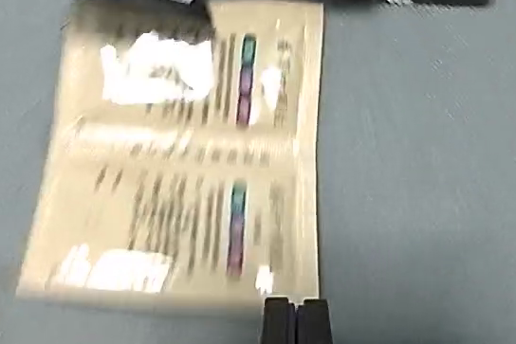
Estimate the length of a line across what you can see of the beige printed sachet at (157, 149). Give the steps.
Actual size ≈ 7.9 cm
Edge pixels: (48, 145), (317, 156)
Size in pixels = √((317 − 48)² + (156 − 145)²) = 269 px
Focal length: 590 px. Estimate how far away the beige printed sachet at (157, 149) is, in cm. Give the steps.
Distance = focal length × actual size / size in pixels = 590 × 7.9 / 269 = 17.3 cm
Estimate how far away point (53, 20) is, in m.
0.166
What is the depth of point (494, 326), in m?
0.167
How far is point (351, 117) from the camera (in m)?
0.173
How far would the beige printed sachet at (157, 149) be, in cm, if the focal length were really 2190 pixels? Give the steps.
Distance = focal length × actual size / size in pixels = 2190 × 7.9 / 269 = 64.3 cm
